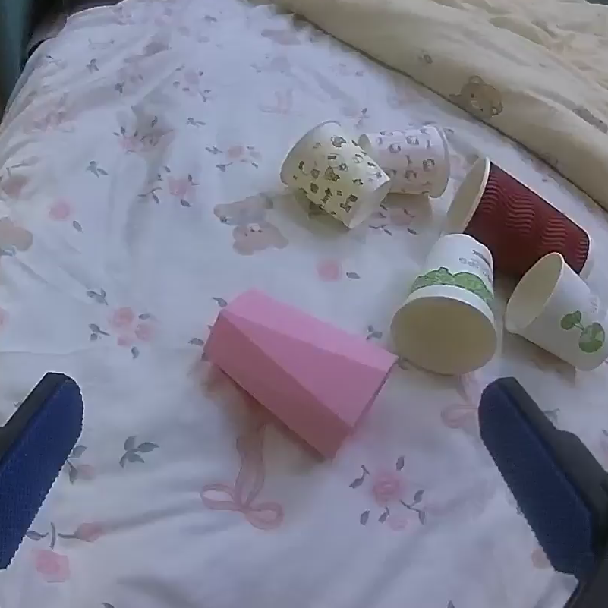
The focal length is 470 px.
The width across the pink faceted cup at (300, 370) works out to 0.057 m.
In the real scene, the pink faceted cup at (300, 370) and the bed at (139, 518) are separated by 0.119 m, point to point.
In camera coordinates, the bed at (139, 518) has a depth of 0.208 m.
